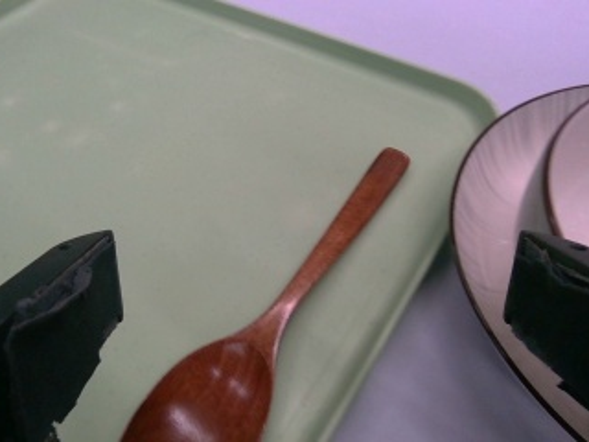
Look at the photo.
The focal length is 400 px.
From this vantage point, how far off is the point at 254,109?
Looks like 236 millimeters.
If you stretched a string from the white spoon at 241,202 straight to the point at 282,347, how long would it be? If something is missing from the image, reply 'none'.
none
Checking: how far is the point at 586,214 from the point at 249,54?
Straight line: 209 millimeters.
